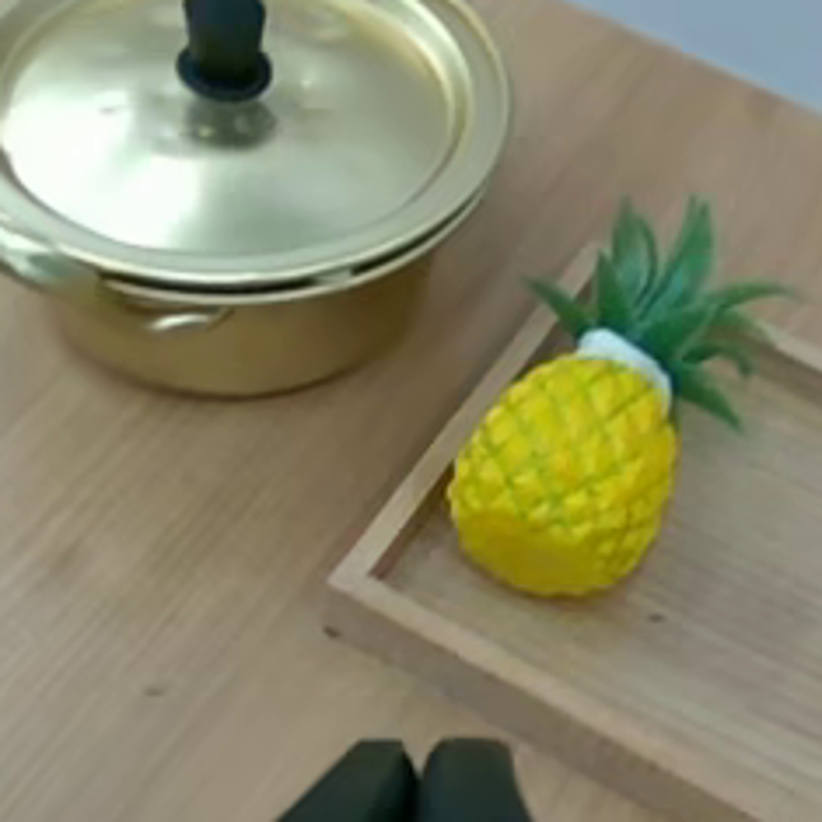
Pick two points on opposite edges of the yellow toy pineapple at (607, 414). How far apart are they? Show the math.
True size ≈ 12.2 cm
Endpoints: (531, 590), (701, 202)
Apparent size = sqrt((701 - 531)^2 + (590 - 202)^2) = 424 px
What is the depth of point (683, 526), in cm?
41.4
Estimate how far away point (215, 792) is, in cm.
35.0
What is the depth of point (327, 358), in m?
0.417
